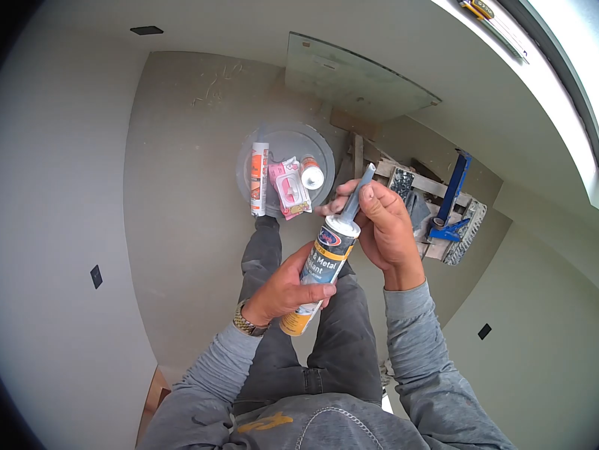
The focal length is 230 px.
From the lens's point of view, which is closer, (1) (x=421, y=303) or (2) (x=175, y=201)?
(1) (x=421, y=303)

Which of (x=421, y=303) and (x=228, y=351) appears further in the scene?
(x=228, y=351)

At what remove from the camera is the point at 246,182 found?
68.3cm

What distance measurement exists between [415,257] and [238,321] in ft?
0.90

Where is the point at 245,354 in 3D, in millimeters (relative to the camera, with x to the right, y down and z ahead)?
(-92, 210, 326)

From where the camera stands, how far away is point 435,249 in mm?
662

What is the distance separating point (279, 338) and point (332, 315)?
0.572ft

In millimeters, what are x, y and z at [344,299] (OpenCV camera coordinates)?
(134, 226, 661)

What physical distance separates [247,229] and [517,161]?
1.64 meters

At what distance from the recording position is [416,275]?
0.28 metres

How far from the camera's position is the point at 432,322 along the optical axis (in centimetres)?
28.0

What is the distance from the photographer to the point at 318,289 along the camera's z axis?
294 millimetres

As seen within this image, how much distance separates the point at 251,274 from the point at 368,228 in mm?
471

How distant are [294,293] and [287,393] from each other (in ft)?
0.96

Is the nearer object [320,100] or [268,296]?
[268,296]

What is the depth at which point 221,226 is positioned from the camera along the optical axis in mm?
1166

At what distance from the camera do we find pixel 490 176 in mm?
1003

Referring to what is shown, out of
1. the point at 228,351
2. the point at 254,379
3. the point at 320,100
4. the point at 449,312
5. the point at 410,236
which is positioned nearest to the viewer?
the point at 410,236

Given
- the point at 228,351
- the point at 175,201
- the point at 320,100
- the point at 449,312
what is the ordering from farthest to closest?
the point at 449,312
the point at 175,201
the point at 320,100
the point at 228,351

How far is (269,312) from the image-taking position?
319 mm

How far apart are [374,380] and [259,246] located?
23.12 inches

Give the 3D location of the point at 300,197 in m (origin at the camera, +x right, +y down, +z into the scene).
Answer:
(0.004, -0.080, 0.669)

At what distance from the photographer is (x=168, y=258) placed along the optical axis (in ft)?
3.94
